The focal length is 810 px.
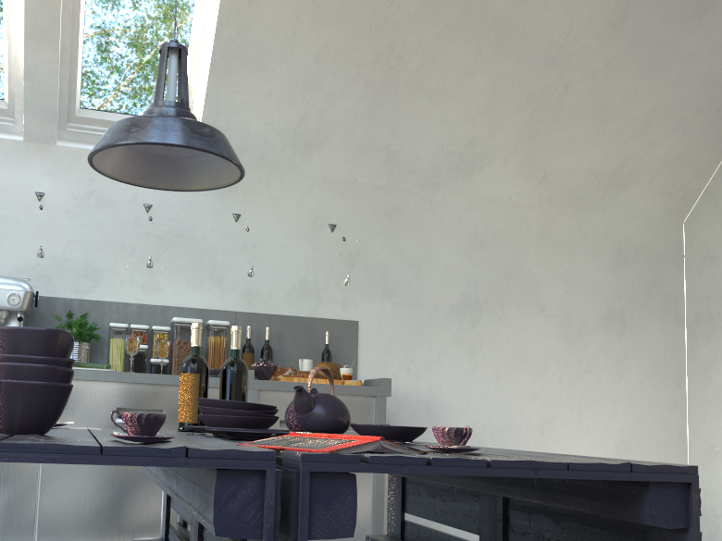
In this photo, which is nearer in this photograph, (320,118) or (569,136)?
(320,118)

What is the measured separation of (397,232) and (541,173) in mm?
1045

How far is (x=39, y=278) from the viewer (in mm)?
4412

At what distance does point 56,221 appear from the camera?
14.8 feet

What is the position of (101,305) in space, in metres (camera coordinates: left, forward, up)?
(1.47, 4.49, -0.20)

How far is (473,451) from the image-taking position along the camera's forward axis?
1.82 m

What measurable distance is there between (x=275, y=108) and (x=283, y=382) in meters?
1.62

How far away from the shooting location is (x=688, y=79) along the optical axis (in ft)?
17.2

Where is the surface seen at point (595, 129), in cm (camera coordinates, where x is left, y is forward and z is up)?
(-147, 533, 87)

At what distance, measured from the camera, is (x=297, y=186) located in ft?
16.5

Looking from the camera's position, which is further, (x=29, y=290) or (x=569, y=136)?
(x=569, y=136)

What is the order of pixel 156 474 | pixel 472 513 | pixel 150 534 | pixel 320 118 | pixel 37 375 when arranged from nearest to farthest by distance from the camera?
1. pixel 37 375
2. pixel 156 474
3. pixel 472 513
4. pixel 150 534
5. pixel 320 118

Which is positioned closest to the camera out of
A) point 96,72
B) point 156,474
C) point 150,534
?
point 156,474

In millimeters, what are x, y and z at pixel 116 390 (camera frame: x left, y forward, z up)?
(1230, 3933, -600)

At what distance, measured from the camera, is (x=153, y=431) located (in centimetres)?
141

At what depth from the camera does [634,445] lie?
5.54m

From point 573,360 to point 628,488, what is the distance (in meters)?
4.03

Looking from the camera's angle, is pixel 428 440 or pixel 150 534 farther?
pixel 428 440

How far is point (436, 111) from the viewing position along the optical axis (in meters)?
4.99

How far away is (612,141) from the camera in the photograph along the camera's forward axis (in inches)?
213

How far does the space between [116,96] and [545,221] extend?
288 centimetres

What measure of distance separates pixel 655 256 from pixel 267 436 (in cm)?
458

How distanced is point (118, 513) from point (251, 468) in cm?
291
